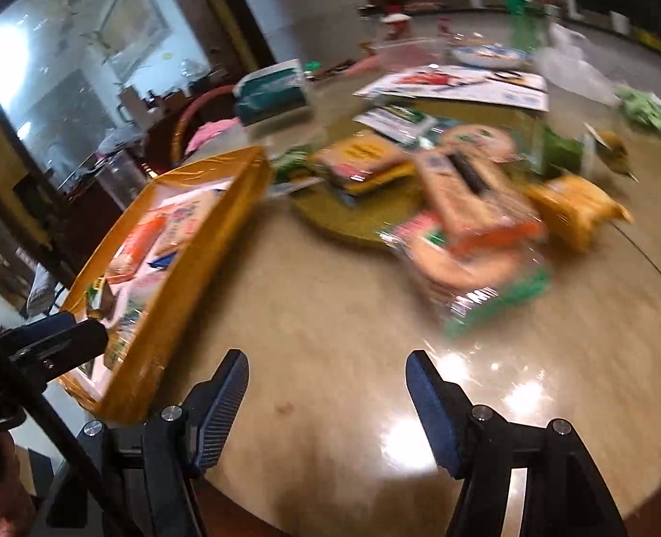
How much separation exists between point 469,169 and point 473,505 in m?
0.191

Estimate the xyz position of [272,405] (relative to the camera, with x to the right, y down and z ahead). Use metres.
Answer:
(-0.041, 0.096, 0.188)

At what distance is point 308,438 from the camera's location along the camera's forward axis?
16.5cm

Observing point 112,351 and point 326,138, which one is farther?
point 326,138

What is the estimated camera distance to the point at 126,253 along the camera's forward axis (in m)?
0.303

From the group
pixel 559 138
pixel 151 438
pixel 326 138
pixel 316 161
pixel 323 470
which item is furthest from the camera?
pixel 326 138

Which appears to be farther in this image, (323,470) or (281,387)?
(281,387)

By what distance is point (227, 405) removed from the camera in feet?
0.289

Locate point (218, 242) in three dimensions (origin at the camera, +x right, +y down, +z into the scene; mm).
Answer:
(-99, -24, 248)

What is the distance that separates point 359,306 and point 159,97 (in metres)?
1.526

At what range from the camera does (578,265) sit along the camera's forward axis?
0.169m

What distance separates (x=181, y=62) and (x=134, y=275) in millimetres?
1524

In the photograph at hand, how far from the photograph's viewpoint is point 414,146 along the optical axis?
0.938ft

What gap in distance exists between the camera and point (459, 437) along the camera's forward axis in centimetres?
6.6

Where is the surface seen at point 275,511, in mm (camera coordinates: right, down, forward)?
(-35, 153, 136)

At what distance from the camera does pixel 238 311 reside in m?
0.256

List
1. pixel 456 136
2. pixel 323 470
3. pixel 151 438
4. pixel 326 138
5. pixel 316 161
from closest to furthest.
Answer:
pixel 151 438 < pixel 323 470 < pixel 456 136 < pixel 316 161 < pixel 326 138

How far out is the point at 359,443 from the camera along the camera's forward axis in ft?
0.507

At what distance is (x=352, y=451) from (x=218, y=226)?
8.28 inches

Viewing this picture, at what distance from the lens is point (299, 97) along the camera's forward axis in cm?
47.0

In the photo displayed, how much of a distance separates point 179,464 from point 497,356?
0.582 ft

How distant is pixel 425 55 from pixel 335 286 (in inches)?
21.21

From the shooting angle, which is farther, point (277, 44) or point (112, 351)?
point (277, 44)
